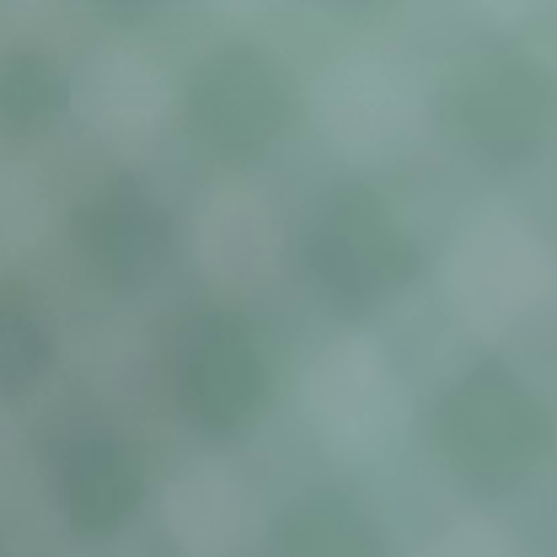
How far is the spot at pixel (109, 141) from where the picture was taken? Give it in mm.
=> 551 mm
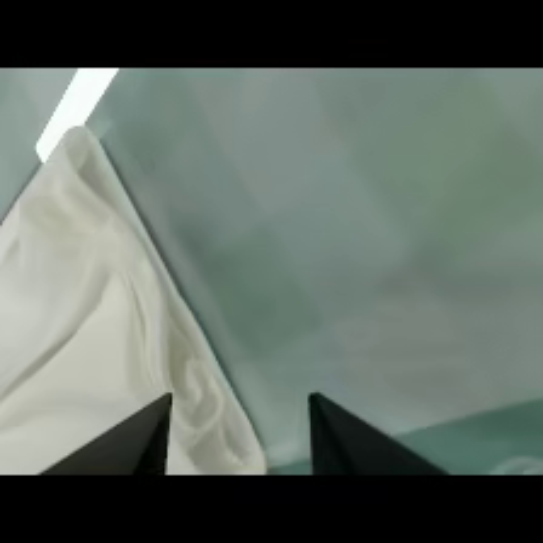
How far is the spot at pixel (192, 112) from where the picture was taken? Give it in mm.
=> 204 mm
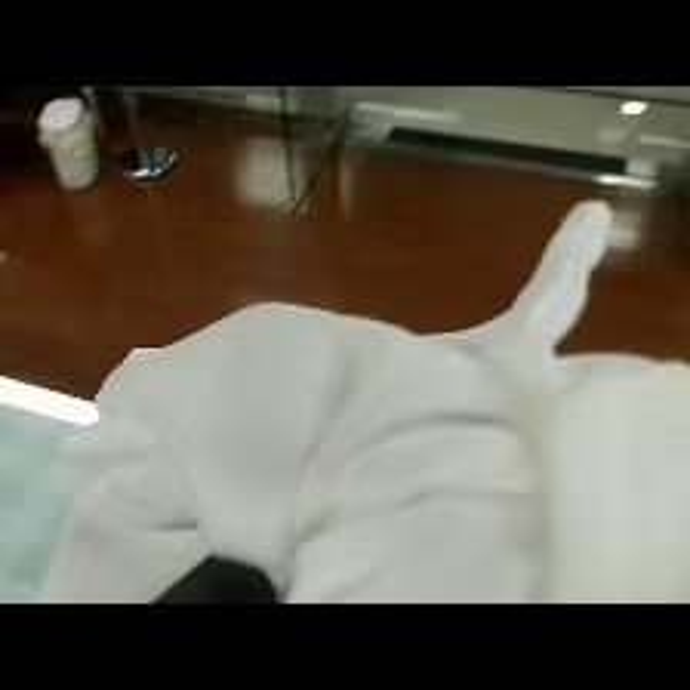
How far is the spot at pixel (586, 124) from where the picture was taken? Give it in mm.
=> 886 mm
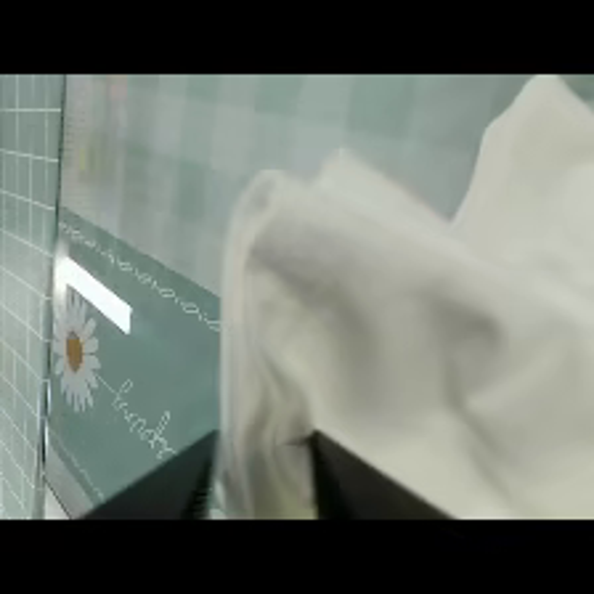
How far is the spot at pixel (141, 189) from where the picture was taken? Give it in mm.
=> 490 mm
